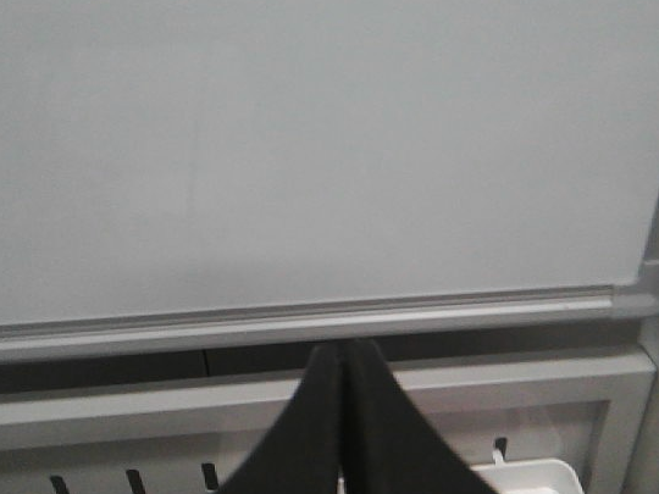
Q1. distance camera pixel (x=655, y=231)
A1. Around 10.0in.

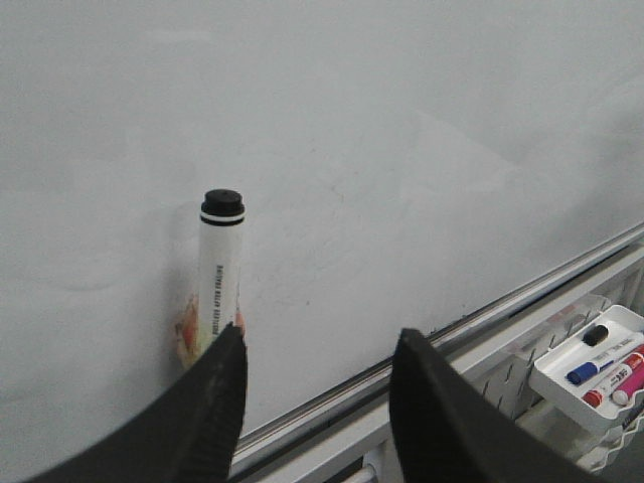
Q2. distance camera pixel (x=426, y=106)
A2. Around 10.0in.

